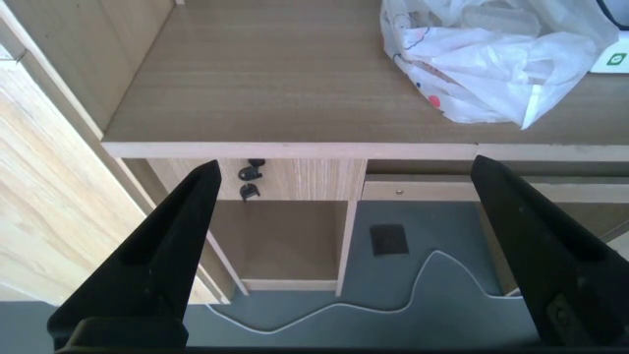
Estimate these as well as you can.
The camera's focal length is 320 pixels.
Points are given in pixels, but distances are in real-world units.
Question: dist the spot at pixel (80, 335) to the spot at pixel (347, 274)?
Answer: Approx. 98.7 cm.

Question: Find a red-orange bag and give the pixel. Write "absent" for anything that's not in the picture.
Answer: absent

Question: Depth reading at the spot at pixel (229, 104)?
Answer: Approx. 40.3 cm.

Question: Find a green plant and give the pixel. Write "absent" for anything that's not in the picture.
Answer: absent

